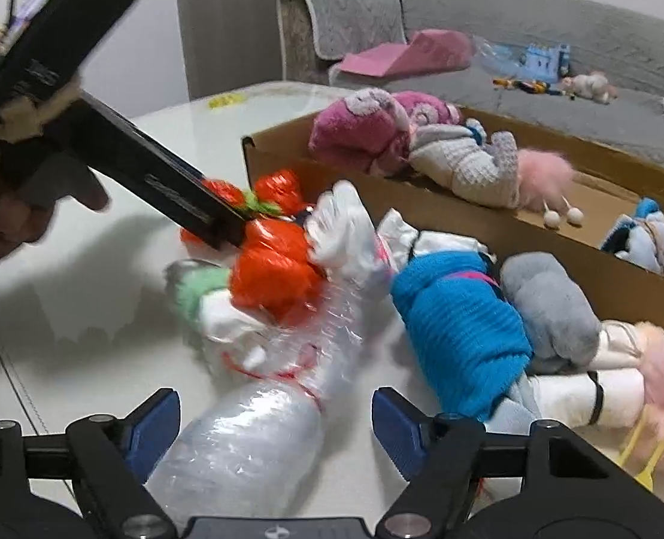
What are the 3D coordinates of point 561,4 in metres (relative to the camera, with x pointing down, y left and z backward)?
(-0.964, -0.861, -1.251)

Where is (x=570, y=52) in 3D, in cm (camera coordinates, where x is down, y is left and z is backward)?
(-77.1, -86.6, -128.5)

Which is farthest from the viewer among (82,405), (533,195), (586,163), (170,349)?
(586,163)

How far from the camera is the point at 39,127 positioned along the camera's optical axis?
0.128 m

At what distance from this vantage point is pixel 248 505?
0.097m

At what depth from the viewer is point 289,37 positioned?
1.393 m

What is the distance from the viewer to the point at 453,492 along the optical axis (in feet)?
0.218

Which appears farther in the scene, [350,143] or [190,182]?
[350,143]

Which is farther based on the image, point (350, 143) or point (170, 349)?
point (350, 143)

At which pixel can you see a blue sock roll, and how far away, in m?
(458, 322), 0.141 m

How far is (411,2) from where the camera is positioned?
1.581 metres

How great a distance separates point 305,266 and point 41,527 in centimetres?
12.2

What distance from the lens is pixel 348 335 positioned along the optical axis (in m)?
0.154

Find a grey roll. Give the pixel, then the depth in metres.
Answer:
(546, 304), 0.151 metres

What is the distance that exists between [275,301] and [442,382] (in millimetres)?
64

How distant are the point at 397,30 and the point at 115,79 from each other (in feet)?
3.635

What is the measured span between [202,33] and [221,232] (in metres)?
1.823

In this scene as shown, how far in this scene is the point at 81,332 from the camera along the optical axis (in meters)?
0.189

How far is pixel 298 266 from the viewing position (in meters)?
0.154
